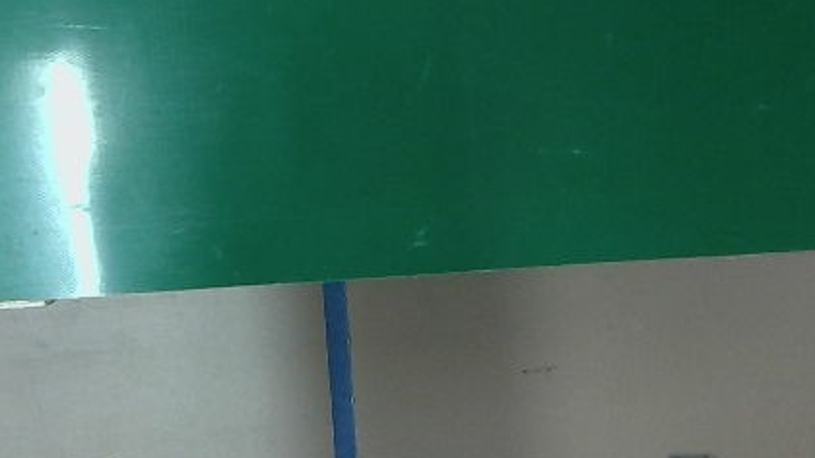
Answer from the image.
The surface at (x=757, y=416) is 0.0 centimetres above the work surface.
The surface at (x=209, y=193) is 6.6 centimetres above the work surface.
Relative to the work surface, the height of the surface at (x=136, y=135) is 6.5 centimetres.
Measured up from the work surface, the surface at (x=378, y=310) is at 0.0 centimetres.
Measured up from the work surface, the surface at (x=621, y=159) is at 6.6 centimetres.
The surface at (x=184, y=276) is 6.7 centimetres above the work surface.
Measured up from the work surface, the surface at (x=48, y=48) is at 6.5 centimetres.
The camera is 36.4 centimetres above the work surface.
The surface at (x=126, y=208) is 6.6 centimetres above the work surface.
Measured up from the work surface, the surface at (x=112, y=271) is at 6.7 centimetres.
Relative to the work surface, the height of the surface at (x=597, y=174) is 6.6 centimetres.
